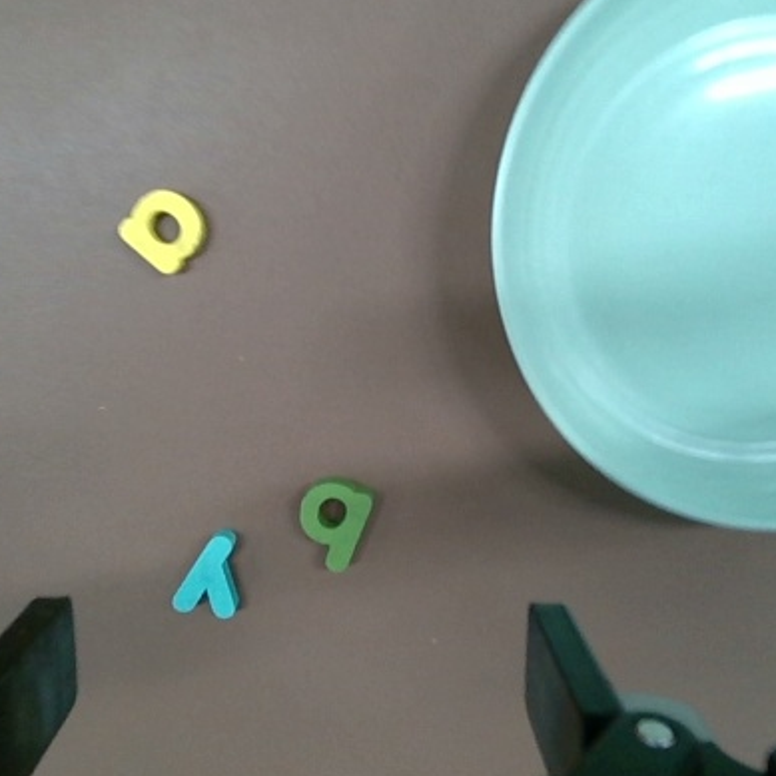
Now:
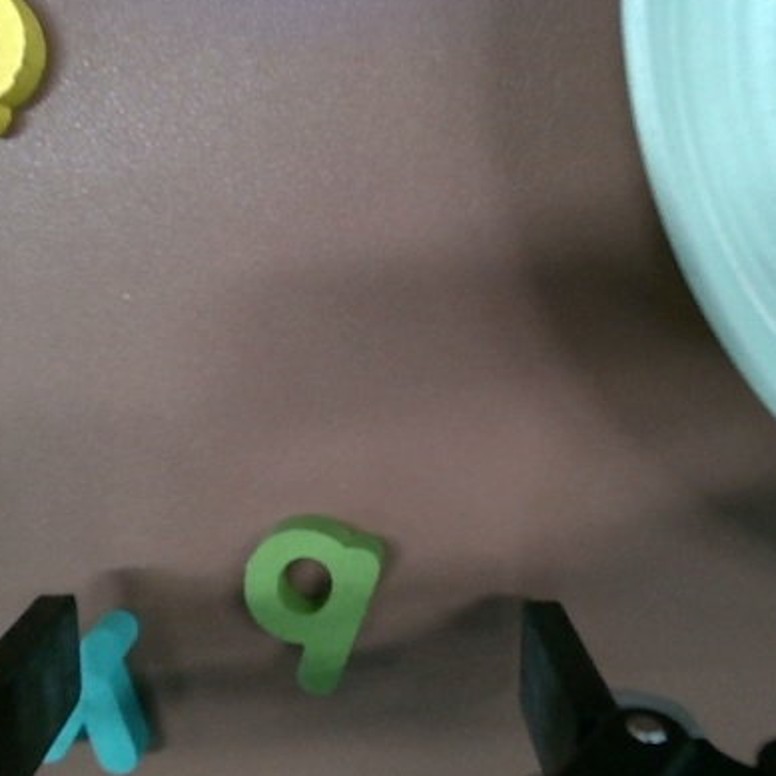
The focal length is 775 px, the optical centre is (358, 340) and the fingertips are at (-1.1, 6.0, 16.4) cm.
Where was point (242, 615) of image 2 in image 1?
[297, 529]
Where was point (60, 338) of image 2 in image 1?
[204, 380]
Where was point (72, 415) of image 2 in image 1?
[207, 421]
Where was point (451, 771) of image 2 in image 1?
[405, 614]
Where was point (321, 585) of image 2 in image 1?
[340, 513]
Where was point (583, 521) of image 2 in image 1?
[469, 474]
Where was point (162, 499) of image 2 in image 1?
[255, 466]
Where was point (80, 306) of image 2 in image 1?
[216, 362]
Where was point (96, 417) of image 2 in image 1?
[219, 423]
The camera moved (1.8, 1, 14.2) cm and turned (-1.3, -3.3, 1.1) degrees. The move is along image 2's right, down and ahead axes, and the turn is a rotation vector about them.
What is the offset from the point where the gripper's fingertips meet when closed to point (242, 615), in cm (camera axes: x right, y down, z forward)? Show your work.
Same point in image 1: (297, 529)
Lens distortion: small
With the camera's turn undone = (297, 529) rotated by (1.3, 3.3, -1.1) degrees = (345, 511)
Disparity in y = 511 - 615 = -104 px
Pixels from centre = 511 - 340 = 171 px
Depth = (focal length * move down - pixels from centre * move ahead) / disparity = (775 * 1 - 171 * 14.2) / (-104) = (775 - 2428.2) / (-104) = -1653.2 / (-104) = 15.9 cm
Right of the camera = (x - centre x) * depth / focal length = (242 - 358) * 15.9 / 775 = -2.4 cm
Down from the camera = (y - centre y) * depth / focal length = (615 - 340) * 15.9 / 775 = 5.6 cm
From the fingertips = (right, down, depth) - fingertips = (-2.4, 5.6, 15.9) - (-1.1, 6.0, 16.4) = (-1.3, -0.4, -0.5) cm
If I closed now, would that point be between the fingertips? yes
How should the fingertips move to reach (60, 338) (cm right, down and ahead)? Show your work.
Same point in image 1: (204, 380)
Lens distortion: small
With the camera's turn undone = (204, 380) rotated by (1.3, 3.3, -1.1) degrees = (251, 365)
Disparity in x = 251 - 60 = 191 px
Pixels from centre = 251 - 358 = -107 px
Depth = (focal length * move right - pixels from centre * move ahead) / disparity = (775 * 1.8 - (-107) * 14.2) / 191 = (1395 - (-1519.4)) / 191 = 2914.4 / 191 = 15.3 cm
Right of the camera = (x - centre x) * depth / focal length = (60 - 358) * 15.3 / 775 = -5.9 cm
Down from the camera = (y - centre y) * depth / focal length = (338 - 340) * 15.3 / 775 = 0.0 cm
From the fingertips = (right, down, depth) - fingertips = (-5.9, 0.0, 15.3) - (-1.1, 6.0, 16.4) = (-4.8, -6.0, -1.1) cm
If I closed now, would that point be between the fingertips? no
